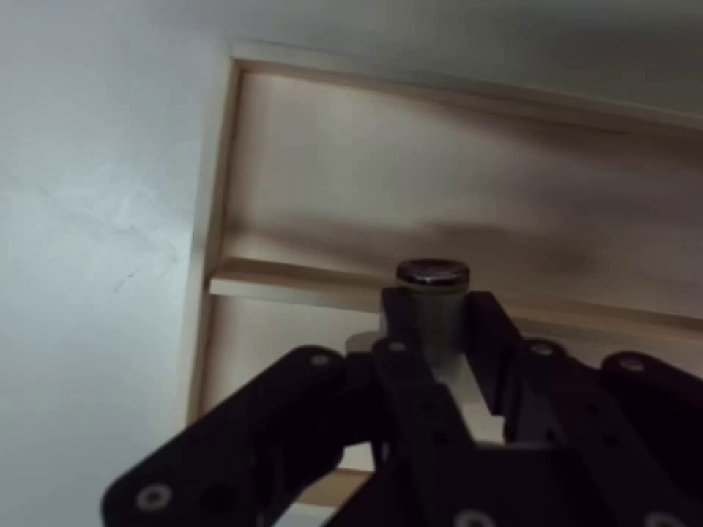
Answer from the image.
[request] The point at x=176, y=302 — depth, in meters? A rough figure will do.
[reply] About 0.23 metres
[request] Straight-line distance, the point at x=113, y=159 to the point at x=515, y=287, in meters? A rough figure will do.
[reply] About 0.18 metres
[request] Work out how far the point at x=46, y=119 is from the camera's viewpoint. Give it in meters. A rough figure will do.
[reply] About 0.21 metres
